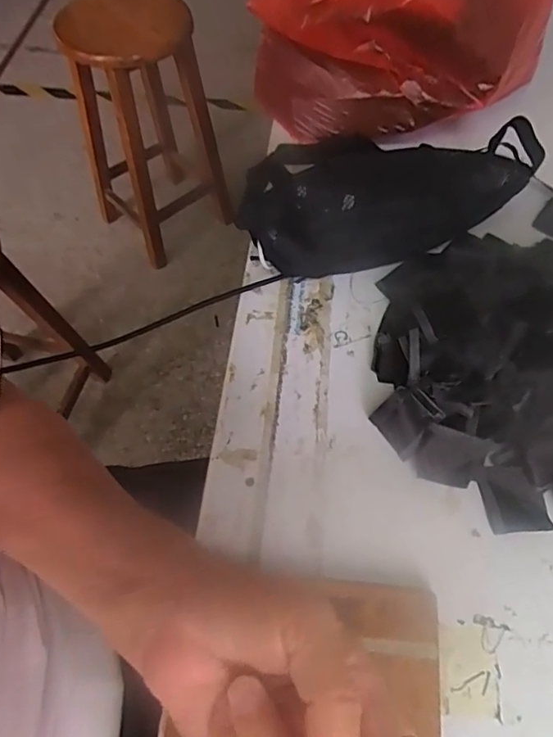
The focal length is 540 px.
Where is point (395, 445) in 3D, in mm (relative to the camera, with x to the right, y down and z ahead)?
(102, 66, 460)

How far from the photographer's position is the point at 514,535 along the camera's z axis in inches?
16.81

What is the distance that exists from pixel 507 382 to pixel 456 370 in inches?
1.59

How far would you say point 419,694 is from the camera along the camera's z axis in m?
0.37

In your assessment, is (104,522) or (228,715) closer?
(228,715)

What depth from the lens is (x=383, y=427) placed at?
0.46 metres

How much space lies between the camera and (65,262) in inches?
62.14

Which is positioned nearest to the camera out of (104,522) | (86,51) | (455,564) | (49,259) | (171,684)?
(171,684)

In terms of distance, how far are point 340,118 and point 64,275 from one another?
1182mm

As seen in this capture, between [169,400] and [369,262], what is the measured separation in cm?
92.8

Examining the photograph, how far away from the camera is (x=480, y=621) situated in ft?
1.31

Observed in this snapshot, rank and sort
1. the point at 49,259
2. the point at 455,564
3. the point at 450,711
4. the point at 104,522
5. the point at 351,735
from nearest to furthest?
the point at 351,735 < the point at 104,522 < the point at 450,711 < the point at 455,564 < the point at 49,259

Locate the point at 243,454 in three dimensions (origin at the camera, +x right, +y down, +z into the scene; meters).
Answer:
(-0.028, 0.074, 0.466)

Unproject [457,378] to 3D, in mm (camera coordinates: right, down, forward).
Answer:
(151, 8, 446)

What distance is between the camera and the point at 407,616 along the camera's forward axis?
1.288 feet

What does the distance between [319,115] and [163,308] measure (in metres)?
0.99

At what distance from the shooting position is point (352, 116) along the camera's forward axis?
62.6 centimetres

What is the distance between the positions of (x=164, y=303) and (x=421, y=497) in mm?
1242

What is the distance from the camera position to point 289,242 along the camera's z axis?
0.50 meters

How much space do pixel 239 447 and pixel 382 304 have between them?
0.20m

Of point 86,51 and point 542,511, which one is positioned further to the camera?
point 86,51

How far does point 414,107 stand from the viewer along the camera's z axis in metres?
0.60
